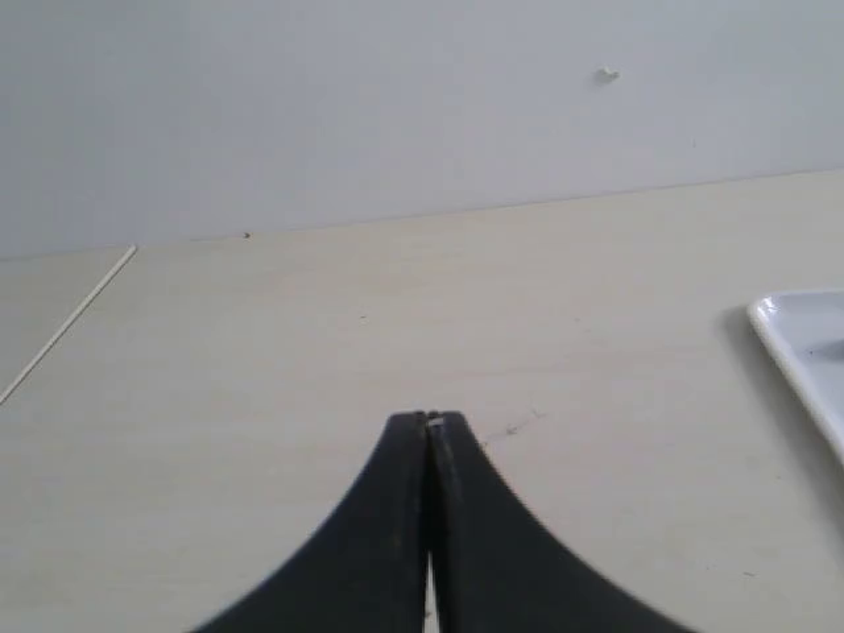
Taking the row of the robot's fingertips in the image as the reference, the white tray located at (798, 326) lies above it.
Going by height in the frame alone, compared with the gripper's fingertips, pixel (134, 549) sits lower.
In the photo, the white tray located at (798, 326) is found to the right of the gripper.
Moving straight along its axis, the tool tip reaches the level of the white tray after 11.8 in.
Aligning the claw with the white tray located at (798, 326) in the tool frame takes 9.9 in right and 4.2 in down.
